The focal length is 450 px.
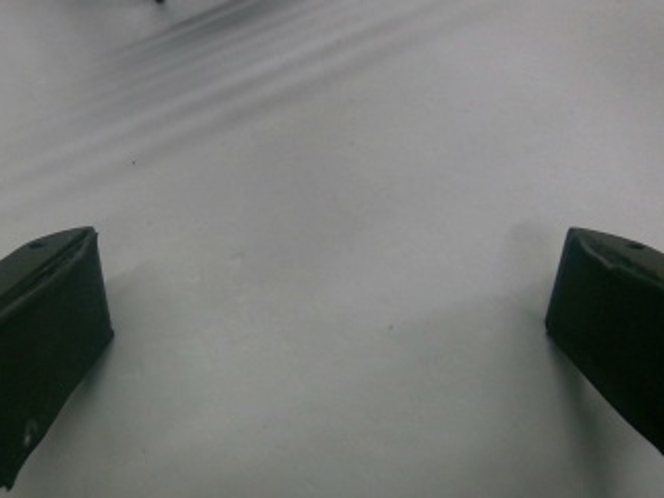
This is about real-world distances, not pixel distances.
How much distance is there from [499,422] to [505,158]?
0.065 meters

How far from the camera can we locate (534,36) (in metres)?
0.137

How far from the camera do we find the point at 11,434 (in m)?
0.060

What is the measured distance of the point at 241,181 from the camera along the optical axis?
0.370 ft

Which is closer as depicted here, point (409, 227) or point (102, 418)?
point (102, 418)

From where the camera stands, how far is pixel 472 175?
0.118 metres

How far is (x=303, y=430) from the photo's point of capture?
0.092 meters

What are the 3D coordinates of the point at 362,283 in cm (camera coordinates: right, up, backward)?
(0.7, -0.8, -10.5)

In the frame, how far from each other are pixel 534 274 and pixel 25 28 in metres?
0.158

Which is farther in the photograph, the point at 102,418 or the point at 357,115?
the point at 357,115

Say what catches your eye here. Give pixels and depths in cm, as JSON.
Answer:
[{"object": "white cloth", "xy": [306, 187], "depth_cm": 11.3}]

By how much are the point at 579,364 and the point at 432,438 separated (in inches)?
1.24

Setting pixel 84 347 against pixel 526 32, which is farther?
pixel 526 32

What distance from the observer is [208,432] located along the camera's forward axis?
3.57 inches

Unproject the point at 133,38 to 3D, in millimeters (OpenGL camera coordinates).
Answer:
(-58, 62, -128)

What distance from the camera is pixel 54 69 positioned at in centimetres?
12.2

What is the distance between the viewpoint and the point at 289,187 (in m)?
0.113
